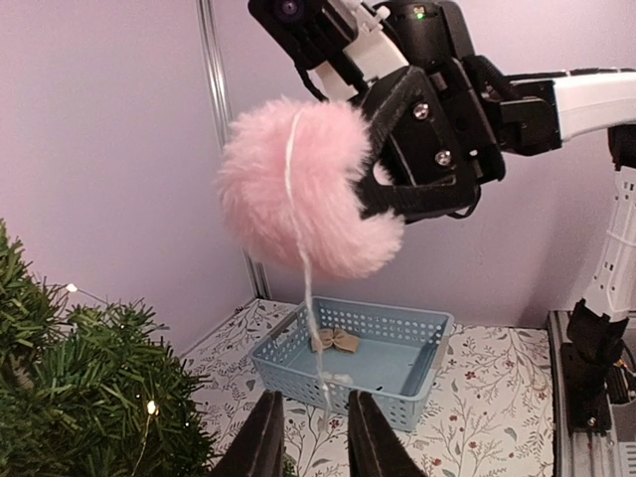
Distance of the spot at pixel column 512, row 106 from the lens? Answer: 19.4 cm or so.
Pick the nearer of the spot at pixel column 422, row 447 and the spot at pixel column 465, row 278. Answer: The spot at pixel column 422, row 447, I think.
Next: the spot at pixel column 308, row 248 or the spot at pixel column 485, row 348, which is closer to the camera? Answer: The spot at pixel column 308, row 248 sits closer.
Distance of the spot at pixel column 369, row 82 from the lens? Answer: Close to 16.3 cm.
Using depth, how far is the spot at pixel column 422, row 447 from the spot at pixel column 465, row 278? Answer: Around 37.9 cm.
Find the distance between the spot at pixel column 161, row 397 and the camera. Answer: I'd estimate 15.4 cm.
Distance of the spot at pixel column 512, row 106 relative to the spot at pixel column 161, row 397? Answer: 28.1 cm or so.
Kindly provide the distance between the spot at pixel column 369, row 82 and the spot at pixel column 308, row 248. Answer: Best guess: 11.7 cm.
